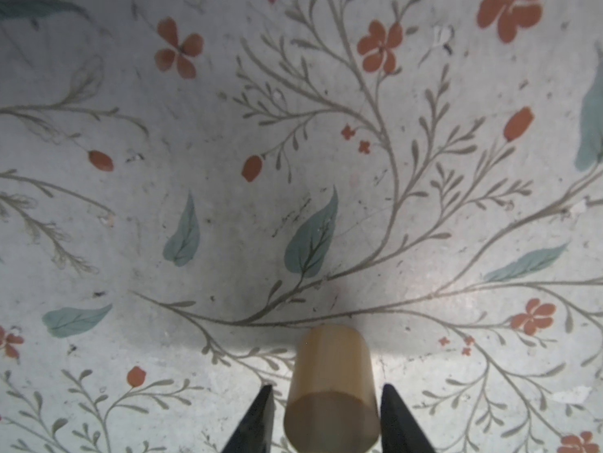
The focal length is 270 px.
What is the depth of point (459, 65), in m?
0.079
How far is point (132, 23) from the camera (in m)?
0.077
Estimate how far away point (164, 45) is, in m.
0.079
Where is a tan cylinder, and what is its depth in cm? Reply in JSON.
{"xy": [332, 421], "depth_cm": 8.1}
